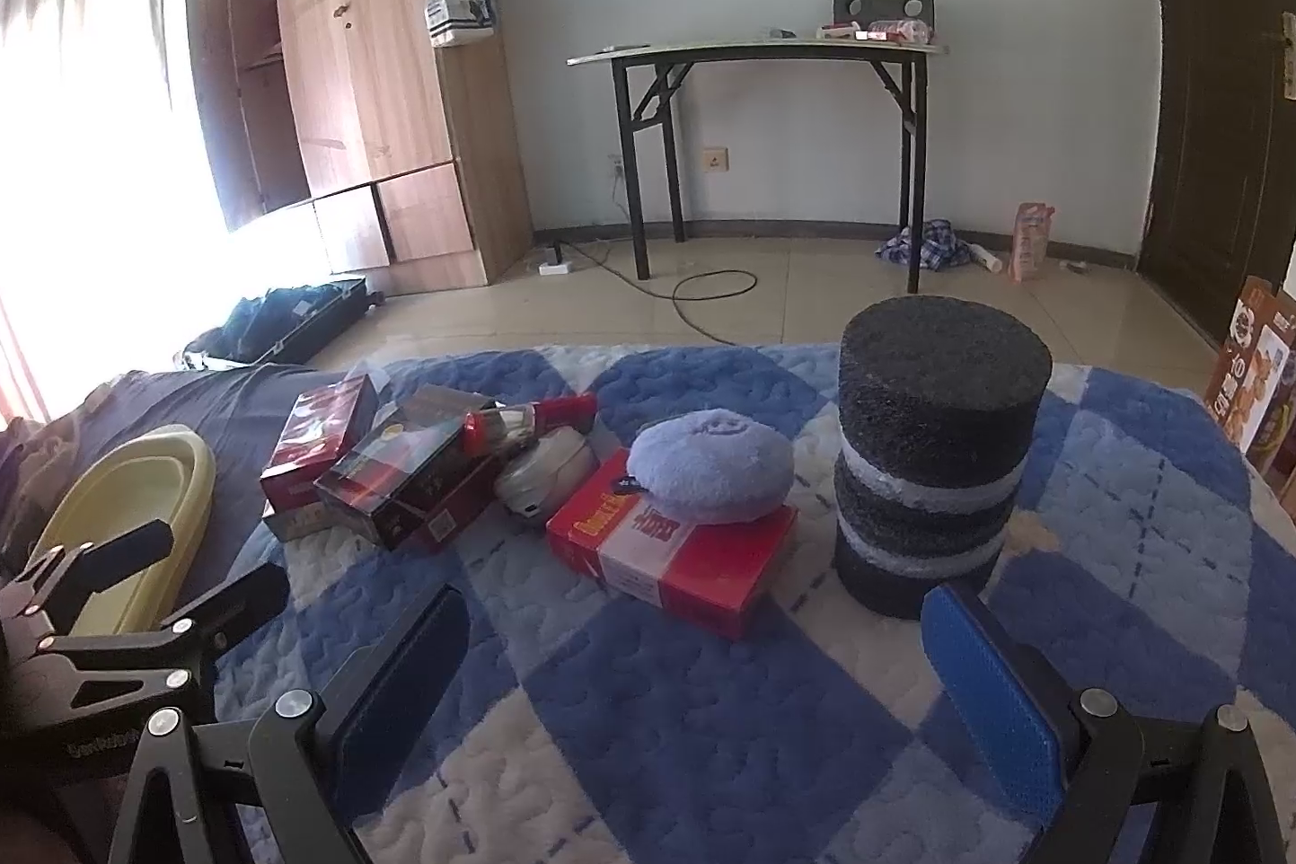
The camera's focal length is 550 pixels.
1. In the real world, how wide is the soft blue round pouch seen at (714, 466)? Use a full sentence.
The real width of the soft blue round pouch seen at (714, 466) is roughly 5.9 cm.
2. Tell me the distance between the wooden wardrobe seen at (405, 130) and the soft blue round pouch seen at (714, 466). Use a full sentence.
The wooden wardrobe seen at (405, 130) and the soft blue round pouch seen at (714, 466) sit about 186.3 cm from each other.
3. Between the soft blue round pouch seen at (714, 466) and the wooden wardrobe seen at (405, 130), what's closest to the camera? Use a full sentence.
Of the soft blue round pouch seen at (714, 466) and the wooden wardrobe seen at (405, 130), the lower depth value goes to the soft blue round pouch.
